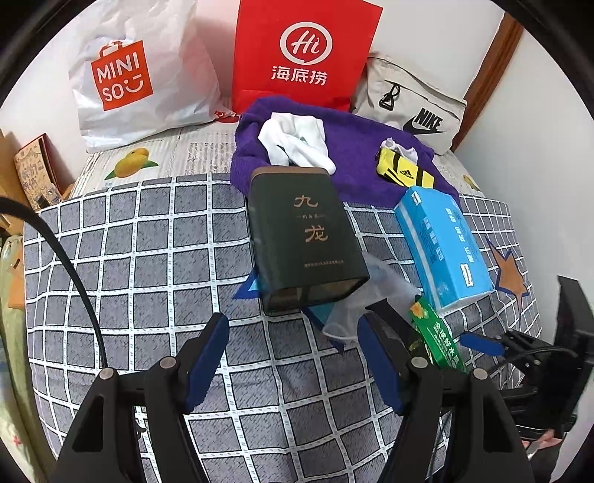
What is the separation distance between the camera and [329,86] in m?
0.325

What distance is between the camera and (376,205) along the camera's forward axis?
0.972 ft

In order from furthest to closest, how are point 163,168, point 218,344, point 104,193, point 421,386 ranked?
point 163,168 > point 104,193 > point 218,344 > point 421,386

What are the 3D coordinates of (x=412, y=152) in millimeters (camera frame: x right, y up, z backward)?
(231, 206, -366)

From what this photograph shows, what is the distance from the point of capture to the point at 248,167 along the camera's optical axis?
0.691ft

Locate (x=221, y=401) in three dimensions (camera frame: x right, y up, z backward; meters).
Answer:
(-0.058, -0.116, -0.152)

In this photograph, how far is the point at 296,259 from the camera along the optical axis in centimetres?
16.3

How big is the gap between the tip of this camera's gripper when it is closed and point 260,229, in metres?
0.078

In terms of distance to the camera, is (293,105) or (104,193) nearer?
(104,193)

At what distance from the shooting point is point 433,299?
23.0cm

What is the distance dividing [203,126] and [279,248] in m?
0.308

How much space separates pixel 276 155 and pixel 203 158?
11.9 cm

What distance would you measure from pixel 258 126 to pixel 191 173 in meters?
0.116

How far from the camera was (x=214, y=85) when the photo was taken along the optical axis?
287 mm

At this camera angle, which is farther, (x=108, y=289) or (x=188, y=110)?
(x=188, y=110)

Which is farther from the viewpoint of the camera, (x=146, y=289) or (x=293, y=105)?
(x=293, y=105)

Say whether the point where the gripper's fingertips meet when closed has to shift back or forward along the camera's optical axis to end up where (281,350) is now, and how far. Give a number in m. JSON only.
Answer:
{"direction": "forward", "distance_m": 0.056}

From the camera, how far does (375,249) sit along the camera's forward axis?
0.842ft

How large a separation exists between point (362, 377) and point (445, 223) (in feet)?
0.662

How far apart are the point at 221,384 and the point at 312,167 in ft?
0.766

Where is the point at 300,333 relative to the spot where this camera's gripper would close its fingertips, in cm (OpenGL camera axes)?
(0.7, -3.3, -6.8)

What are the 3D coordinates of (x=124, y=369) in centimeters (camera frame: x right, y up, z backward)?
(-15.0, -9.8, -14.3)

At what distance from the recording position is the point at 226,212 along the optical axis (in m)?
0.236

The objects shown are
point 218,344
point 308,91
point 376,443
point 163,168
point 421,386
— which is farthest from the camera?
point 308,91

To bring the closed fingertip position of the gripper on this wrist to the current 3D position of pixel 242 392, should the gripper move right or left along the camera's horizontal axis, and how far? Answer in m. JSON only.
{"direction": "left", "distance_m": 0.041}

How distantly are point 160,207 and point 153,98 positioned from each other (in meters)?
0.172

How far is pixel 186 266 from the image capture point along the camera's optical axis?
0.204 meters
